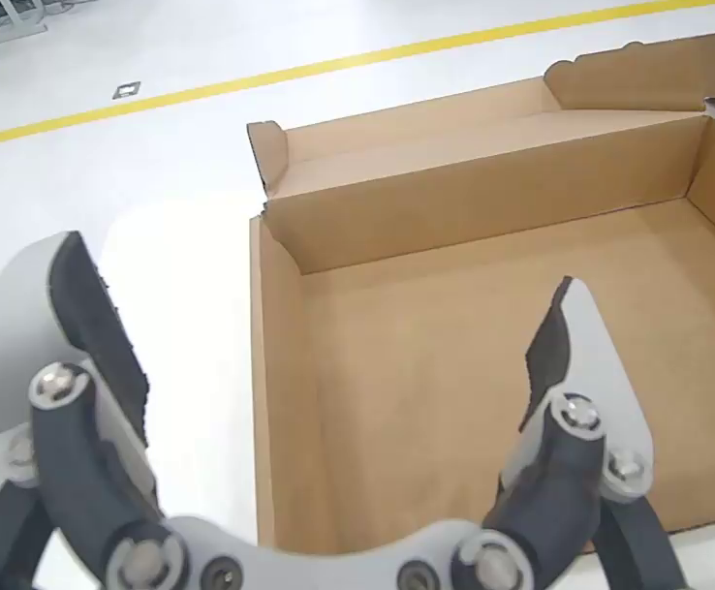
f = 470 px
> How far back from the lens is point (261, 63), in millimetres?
Around 2000 millimetres.
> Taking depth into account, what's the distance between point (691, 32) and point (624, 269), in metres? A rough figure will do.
Around 2.09 metres.
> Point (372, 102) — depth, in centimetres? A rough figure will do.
Around 170 centimetres.
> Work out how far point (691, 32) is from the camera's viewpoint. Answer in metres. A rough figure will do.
Around 1.76 metres.
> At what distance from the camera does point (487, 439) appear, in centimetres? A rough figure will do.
Around 26 centimetres.
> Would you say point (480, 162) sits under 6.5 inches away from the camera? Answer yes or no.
No.
